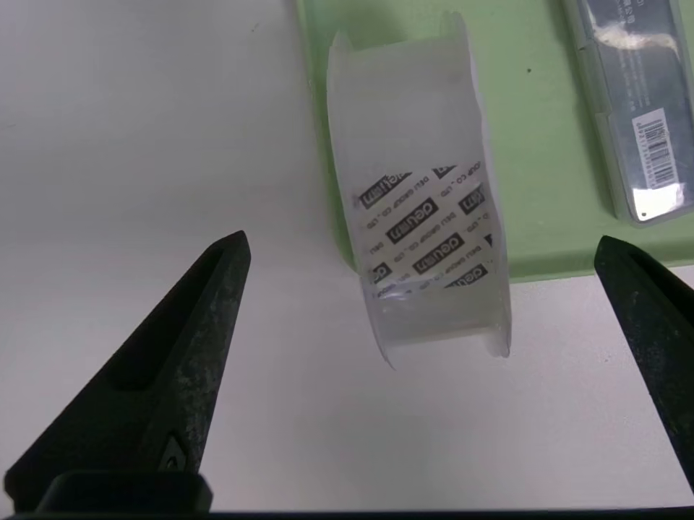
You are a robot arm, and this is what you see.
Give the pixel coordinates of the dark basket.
I can't answer that: there isn't a dark basket in the photo.
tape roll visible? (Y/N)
Y
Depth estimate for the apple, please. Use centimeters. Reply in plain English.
I don't see the apple anywhere in the frame.
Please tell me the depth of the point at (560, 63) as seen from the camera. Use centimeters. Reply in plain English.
About 18.1 centimetres.
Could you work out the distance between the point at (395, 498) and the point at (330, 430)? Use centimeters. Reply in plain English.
Around 5.4 centimetres, point to point.
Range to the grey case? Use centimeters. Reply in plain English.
The grey case sits about 17.0 centimetres away.
